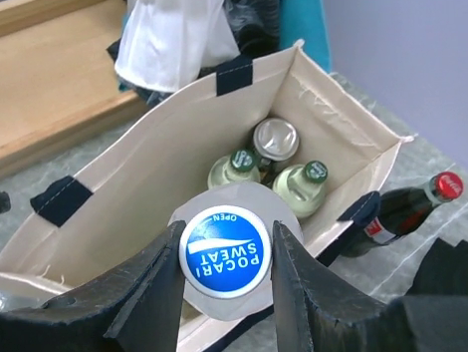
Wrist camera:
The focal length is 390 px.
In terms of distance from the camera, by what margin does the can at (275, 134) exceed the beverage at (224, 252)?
34.4 cm.
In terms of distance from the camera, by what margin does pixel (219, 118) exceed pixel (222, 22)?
6.5 cm.
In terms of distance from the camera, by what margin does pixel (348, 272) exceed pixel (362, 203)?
24.4 cm.
